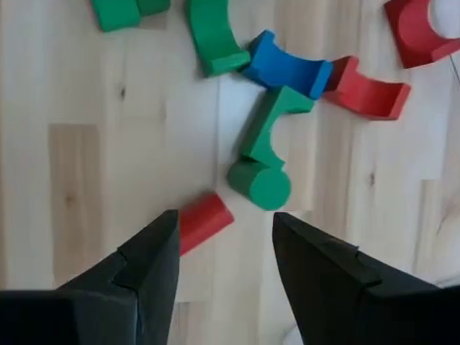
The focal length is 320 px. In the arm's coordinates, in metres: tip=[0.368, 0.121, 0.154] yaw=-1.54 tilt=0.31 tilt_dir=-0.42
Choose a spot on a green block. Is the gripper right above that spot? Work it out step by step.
Green block: at (224, 57)
Spot straight below the gripper: (189, 176)
Offset right in the image ≈ 0.022 m
Offset up in the image ≈ 0.088 m
Image right, in the arm's axes = (cos(yaw), sin(yaw)) = (cos(-1.54), sin(-1.54)) = (0.031, -1.000)
Image up, in the arm's axes = (-sin(yaw), cos(yaw)) = (1.000, 0.031)
Move = offset right · image right + offset up · image up = 0.022 · (0.031, -1.000) + 0.088 · (1.000, 0.031) = (0.089, -0.019) m
Goal = tip + move = (0.368, 0.121) + (0.089, -0.019) = (0.457, 0.102) m
Distance to move = √(0.089² + (-0.019)²) = 0.091 m
Lined up (within 0.02 m)? 0.091 ≥ 0.02, so no
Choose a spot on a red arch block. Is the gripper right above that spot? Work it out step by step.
Red arch block: at (372, 98)
Spot straight below the gripper: (189, 176)
Offset right in the image ≈ 0.154 m
Offset up in the image ≈ 0.065 m
Image right, in the arm's axes = (cos(yaw), sin(yaw)) = (cos(-1.54), sin(-1.54)) = (0.031, -1.000)
Image up, in the arm's axes = (-sin(yaw), cos(yaw)) = (1.000, 0.031)
Move = offset right · image right + offset up · image up = 0.154 · (0.031, -1.000) + 0.065 · (1.000, 0.031) = (0.070, -0.152) m
Goal = tip + move = (0.368, 0.121) + (0.070, -0.152) = (0.438, -0.031) m
Distance to move = √(0.070² + (-0.152)²) = 0.167 m
Lined up (within 0.02 m)? 0.167 ≥ 0.02, so no
